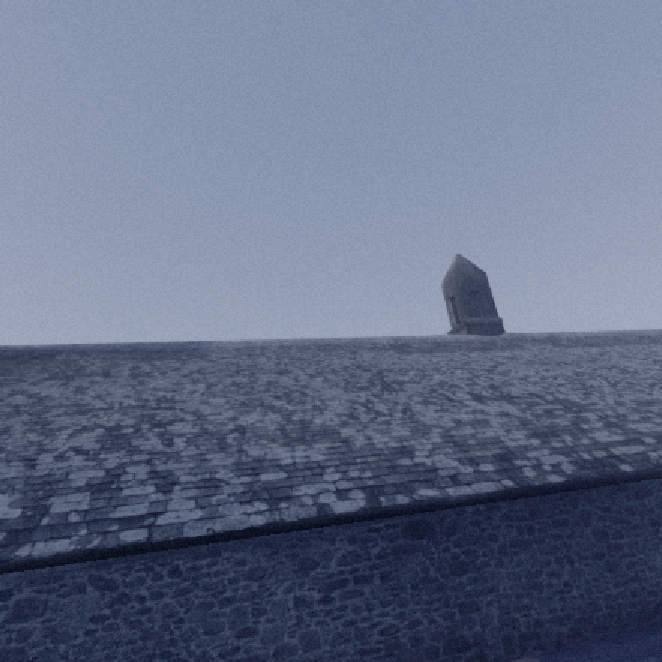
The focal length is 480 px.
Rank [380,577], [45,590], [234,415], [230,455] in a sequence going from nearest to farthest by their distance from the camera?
[45,590] → [380,577] → [230,455] → [234,415]

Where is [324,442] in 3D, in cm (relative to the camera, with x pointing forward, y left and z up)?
(1118, 13, -260)

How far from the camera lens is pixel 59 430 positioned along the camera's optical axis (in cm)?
1087

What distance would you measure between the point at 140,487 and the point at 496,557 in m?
7.08

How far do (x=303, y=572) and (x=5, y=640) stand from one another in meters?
4.54

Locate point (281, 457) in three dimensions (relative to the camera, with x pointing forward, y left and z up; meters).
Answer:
(10.50, 1.07, -2.77)

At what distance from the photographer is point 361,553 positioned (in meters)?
8.92

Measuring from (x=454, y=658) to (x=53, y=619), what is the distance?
6.69 meters

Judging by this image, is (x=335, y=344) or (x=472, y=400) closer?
(x=472, y=400)

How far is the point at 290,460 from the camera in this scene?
10425 millimetres

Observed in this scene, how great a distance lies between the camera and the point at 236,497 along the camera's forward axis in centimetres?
918

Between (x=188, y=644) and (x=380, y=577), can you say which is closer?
(x=188, y=644)

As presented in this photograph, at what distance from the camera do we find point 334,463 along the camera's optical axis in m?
10.4

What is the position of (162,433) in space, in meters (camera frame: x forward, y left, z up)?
(11.04, 3.82, -2.35)

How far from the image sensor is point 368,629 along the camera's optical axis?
844 cm

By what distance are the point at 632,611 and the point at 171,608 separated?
9.00m

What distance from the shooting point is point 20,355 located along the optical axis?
569 inches

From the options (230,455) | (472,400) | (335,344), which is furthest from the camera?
(335,344)

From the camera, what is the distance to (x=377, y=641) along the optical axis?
27.5ft

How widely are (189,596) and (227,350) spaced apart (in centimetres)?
909

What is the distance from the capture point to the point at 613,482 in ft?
34.9

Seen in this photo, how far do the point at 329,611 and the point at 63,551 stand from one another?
448 centimetres

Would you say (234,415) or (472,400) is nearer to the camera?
(234,415)
